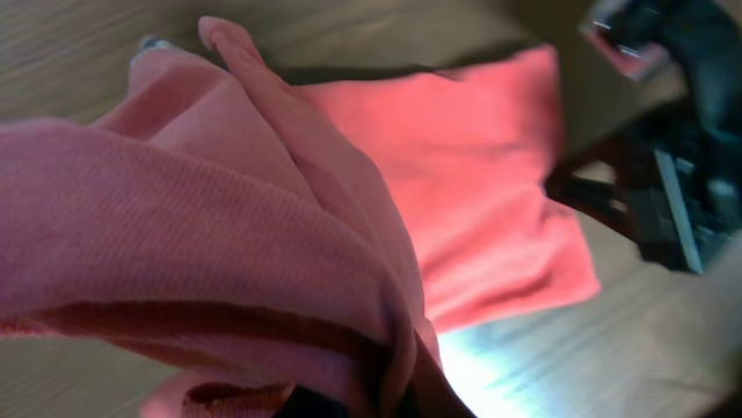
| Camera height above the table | 0.258 m |
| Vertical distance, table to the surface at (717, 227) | 0.104 m |
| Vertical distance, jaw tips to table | 0.164 m |
